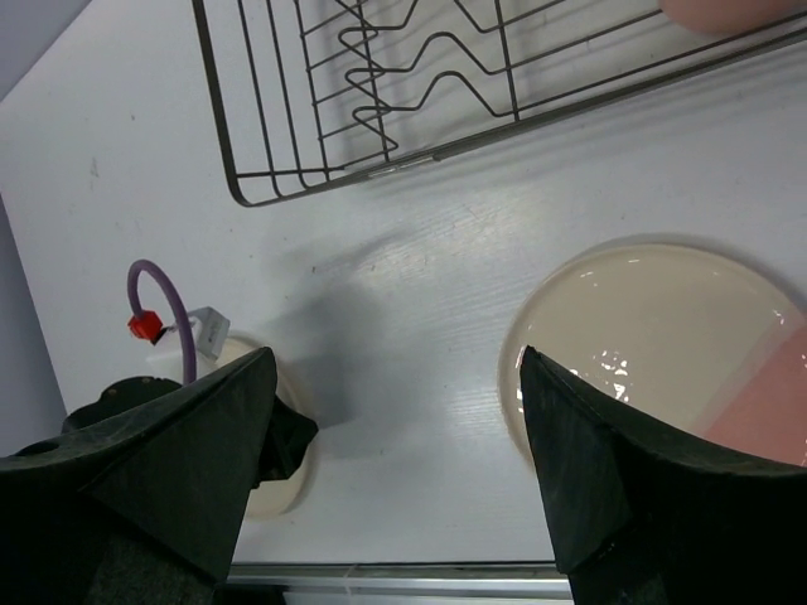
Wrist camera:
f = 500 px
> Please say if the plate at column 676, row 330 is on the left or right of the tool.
Right.
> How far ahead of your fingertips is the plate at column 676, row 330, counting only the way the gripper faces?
Approx. 11.7cm.
